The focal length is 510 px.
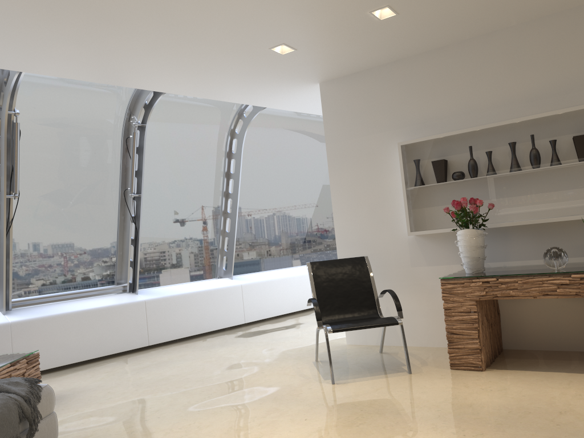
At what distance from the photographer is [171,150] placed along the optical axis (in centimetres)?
686

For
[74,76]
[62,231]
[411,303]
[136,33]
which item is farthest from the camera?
[62,231]

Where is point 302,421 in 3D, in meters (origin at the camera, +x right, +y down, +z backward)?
(0.07, 1.32, -3.29)

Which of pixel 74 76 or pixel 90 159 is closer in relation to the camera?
pixel 74 76

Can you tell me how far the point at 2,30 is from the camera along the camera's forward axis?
3662 millimetres

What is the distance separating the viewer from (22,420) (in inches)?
113

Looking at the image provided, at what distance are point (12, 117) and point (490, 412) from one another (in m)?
5.16

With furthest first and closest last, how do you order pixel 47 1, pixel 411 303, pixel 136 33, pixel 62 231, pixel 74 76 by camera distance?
pixel 62 231 > pixel 411 303 > pixel 74 76 > pixel 136 33 > pixel 47 1

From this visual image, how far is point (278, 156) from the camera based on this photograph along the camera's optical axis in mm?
8216

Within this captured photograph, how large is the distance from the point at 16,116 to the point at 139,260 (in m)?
2.21

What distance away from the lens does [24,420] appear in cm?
283

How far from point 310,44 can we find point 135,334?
4.05m

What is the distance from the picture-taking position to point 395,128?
516 cm

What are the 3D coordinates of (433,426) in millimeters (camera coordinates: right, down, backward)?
(835, 1225, -2980)

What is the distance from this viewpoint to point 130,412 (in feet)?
12.6

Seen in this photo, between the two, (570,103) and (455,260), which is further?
(455,260)

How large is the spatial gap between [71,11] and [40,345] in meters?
3.67

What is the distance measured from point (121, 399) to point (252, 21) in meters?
3.26

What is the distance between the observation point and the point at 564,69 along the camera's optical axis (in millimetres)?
4321

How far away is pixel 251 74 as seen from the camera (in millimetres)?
5130

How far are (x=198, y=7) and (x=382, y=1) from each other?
1371 mm

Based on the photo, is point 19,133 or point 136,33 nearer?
point 136,33

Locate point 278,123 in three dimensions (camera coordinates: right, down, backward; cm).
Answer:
(-21, -149, -790)
